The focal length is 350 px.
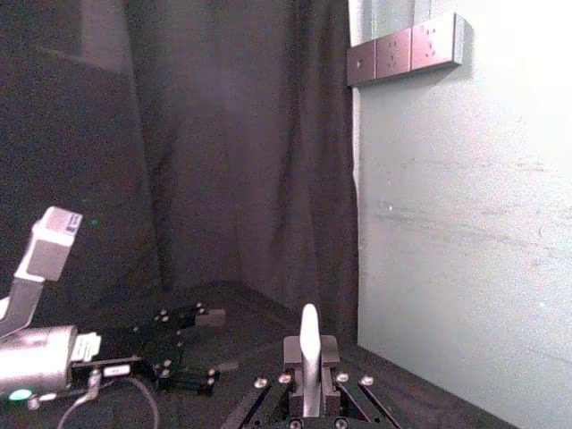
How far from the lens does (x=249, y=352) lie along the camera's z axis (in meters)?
0.558

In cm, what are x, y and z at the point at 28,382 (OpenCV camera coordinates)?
(-21.3, 13.8, 28.8)

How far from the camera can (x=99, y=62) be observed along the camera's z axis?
62.0 centimetres

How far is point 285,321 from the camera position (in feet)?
2.054

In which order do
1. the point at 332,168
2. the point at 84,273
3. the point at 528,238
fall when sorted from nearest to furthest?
the point at 528,238 → the point at 84,273 → the point at 332,168

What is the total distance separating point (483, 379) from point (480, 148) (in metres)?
0.476

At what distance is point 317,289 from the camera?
0.905 meters

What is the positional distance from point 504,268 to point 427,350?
284 millimetres

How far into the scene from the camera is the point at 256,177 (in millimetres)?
789

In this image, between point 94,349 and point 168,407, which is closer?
point 94,349

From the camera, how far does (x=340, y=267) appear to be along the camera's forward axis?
35.70 inches

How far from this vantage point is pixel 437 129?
0.702 meters

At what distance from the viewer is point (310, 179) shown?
83.0 centimetres

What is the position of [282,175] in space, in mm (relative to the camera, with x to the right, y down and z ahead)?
(-6, -91, 811)

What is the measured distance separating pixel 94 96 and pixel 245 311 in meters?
0.478

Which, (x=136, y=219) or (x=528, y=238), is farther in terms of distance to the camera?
(x=136, y=219)

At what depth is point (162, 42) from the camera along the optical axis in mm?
661

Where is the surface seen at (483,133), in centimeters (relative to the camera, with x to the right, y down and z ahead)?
(36.1, -14.9, 63.8)

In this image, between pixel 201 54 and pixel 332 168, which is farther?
pixel 332 168

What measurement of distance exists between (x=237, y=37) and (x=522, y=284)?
2.383 feet

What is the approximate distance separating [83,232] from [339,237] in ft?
1.854

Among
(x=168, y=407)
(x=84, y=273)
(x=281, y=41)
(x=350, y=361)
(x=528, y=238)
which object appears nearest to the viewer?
(x=168, y=407)

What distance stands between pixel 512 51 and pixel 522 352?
21.37 inches
